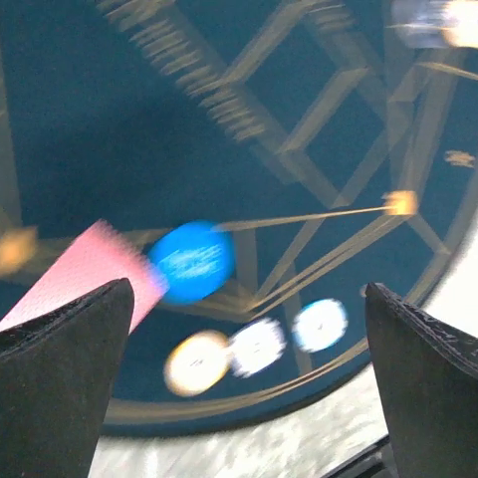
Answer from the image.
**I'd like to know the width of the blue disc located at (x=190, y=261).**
52 millimetres

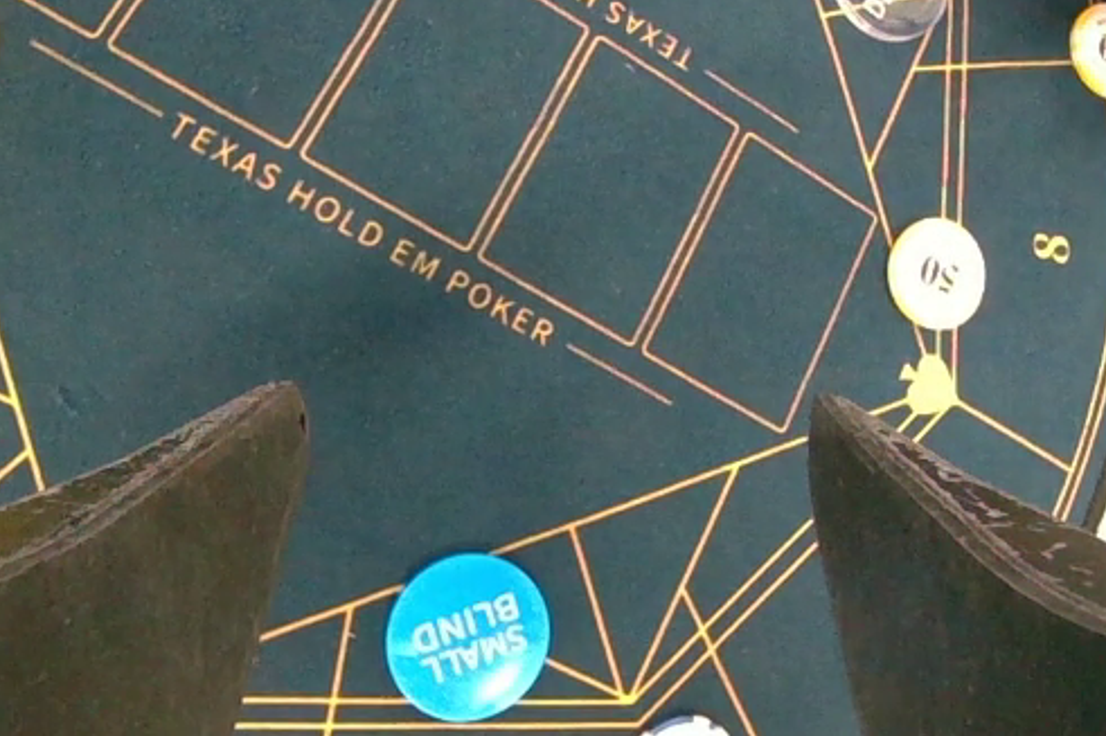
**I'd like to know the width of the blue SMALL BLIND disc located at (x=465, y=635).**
51 millimetres

